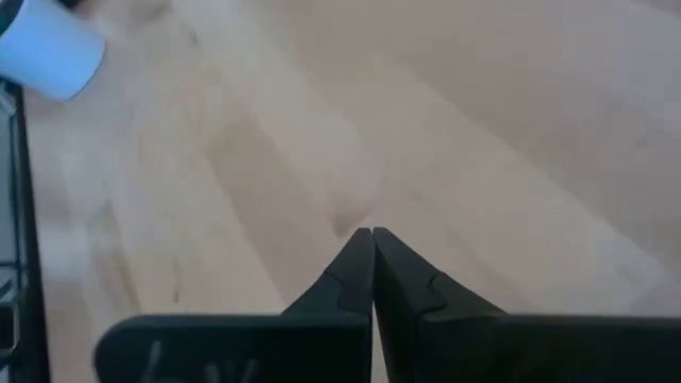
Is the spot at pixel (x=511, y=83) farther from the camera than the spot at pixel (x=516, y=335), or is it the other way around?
the spot at pixel (x=511, y=83)
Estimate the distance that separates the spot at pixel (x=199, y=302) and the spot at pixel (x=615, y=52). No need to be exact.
They're about 11 inches apart.
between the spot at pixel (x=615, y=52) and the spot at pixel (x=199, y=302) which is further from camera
The spot at pixel (x=199, y=302) is deeper.
